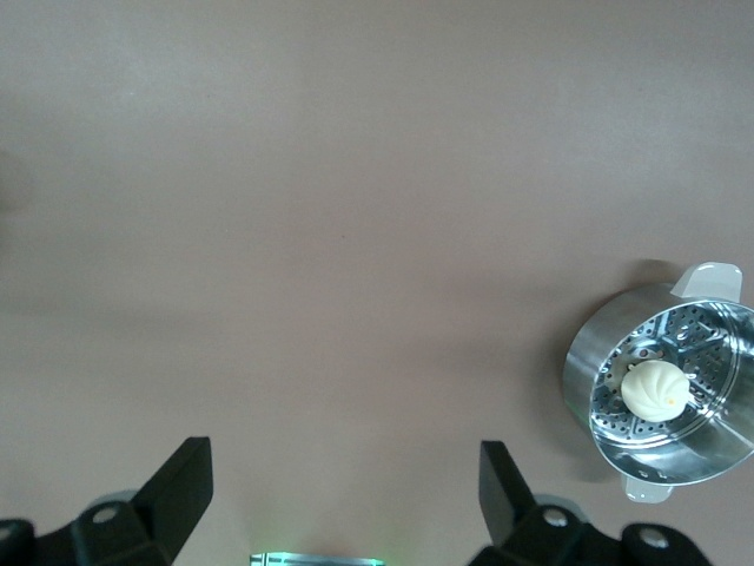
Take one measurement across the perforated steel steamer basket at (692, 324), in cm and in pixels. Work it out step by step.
Actual size ≈ 25.3 cm
Edges: (635, 290), (707, 478)
Size in pixels = √((707 − 635)² + (478 − 290)²) = 201 px
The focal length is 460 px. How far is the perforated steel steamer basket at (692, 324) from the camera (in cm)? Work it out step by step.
Distance from the camera = focal length × actual size / size in pixels = 460 × 25.3 / 201 = 57.9 cm
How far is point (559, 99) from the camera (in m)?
0.51
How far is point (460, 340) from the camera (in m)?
0.58
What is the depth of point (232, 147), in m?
0.51
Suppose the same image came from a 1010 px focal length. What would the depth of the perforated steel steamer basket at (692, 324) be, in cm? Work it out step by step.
Distance from the camera = focal length × actual size / size in pixels = 1010 × 25.3 / 201 = 127.1 cm
